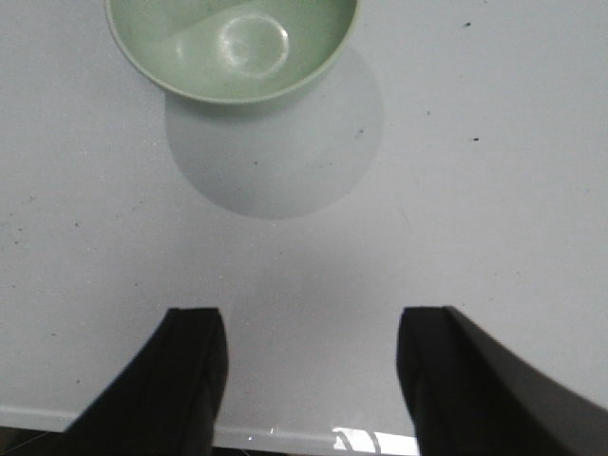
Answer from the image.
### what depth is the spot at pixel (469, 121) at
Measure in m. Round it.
Looks like 0.30 m.

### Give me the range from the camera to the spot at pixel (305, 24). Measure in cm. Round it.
Estimated at 31 cm.

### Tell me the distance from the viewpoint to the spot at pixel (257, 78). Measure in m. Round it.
0.30 m, roughly.

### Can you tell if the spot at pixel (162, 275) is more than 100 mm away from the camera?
yes

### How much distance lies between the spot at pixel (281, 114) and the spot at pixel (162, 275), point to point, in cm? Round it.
Roughly 12 cm.

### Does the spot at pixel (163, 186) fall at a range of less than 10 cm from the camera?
no

